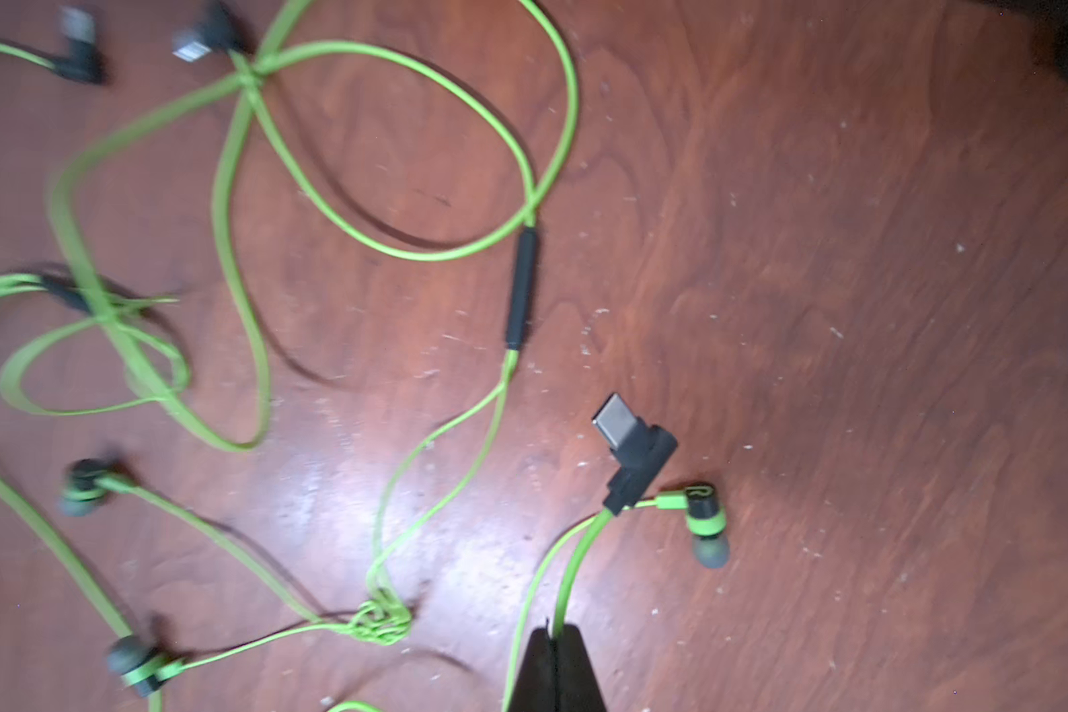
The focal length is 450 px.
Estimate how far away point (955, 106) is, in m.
0.129
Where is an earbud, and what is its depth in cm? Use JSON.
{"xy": [695, 500], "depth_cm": 14.0}
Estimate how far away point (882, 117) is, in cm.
13.1
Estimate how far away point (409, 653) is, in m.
0.172
